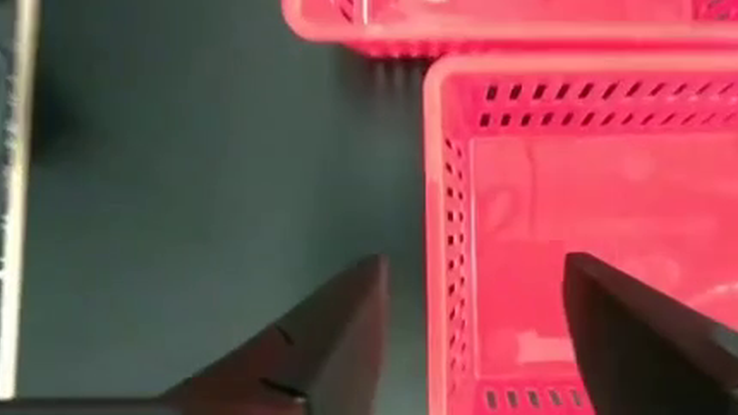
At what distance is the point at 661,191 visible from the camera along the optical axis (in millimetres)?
189

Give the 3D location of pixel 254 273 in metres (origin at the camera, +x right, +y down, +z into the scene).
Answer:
(-0.040, 0.023, 0.206)

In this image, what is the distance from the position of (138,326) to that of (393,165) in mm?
107

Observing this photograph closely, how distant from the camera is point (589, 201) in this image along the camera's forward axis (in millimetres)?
192

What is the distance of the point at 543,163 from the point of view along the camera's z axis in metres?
0.194

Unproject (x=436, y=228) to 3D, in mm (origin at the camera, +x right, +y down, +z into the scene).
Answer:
(17, 5, 141)

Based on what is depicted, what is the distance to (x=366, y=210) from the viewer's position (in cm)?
20.2

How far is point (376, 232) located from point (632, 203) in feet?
0.301

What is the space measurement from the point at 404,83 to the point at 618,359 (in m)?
0.141

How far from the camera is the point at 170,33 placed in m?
0.213

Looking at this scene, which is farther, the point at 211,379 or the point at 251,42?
the point at 251,42

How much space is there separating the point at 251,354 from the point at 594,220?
0.155m

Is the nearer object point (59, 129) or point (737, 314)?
point (737, 314)

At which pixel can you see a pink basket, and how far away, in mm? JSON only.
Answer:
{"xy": [697, 254], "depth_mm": 187}

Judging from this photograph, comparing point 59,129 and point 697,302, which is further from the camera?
point 59,129

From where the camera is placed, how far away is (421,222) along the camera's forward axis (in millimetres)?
200

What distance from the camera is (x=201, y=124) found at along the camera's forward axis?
21.0cm

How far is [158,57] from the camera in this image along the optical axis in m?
0.213
